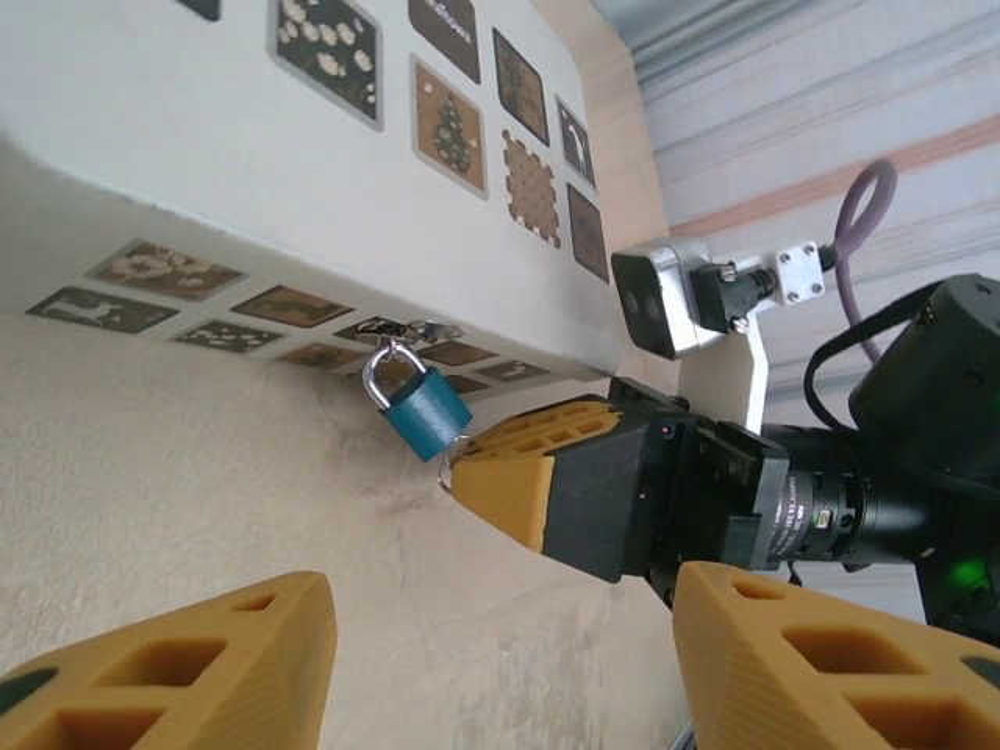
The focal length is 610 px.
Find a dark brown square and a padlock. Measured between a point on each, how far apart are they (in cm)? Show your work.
Dark brown square: at (286, 305), depth ≈ 17.2 cm
Padlock: at (425, 410), depth ≈ 20.7 cm
Offset in the image plane ≈ 4.8 cm
Depth offset = 20.7 − 17.2 = 3.5 cm
Distance = √(offset in the image plane² + depth offset²) = √(4.8² + 3.5²) = 5.9 cm
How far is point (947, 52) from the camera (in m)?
0.647
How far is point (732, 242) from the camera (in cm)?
76.1
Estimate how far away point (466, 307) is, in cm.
19.4
